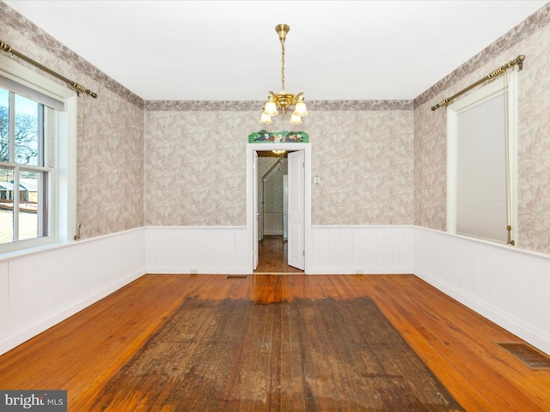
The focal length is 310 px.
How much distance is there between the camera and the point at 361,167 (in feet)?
16.8

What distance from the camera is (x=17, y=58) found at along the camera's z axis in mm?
2703

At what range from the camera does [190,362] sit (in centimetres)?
235

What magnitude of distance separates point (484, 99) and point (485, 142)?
1.53 feet

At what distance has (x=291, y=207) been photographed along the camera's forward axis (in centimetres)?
558

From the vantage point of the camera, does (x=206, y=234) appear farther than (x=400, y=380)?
Yes

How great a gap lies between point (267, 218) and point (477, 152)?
7.01 meters

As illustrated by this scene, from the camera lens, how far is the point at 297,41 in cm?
319

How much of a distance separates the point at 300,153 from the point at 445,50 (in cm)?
247

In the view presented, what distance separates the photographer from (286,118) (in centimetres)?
511

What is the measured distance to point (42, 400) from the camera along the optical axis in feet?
6.33

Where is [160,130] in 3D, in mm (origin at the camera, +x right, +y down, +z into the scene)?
(-1894, -1241, 5145)

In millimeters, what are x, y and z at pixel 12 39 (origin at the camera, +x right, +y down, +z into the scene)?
(-2243, -1428, 2662)

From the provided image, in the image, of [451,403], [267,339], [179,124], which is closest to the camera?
[451,403]

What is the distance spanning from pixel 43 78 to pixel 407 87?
14.6ft

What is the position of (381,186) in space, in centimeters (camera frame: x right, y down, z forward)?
(176, -32, 514)

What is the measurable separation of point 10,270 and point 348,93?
4.58m

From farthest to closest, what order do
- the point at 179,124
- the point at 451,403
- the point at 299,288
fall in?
the point at 179,124
the point at 299,288
the point at 451,403

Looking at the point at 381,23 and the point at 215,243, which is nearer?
the point at 381,23

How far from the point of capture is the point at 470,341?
8.96 feet

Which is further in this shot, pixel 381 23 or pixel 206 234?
pixel 206 234

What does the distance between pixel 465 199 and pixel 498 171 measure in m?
0.68

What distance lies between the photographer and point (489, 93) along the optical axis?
10.9ft
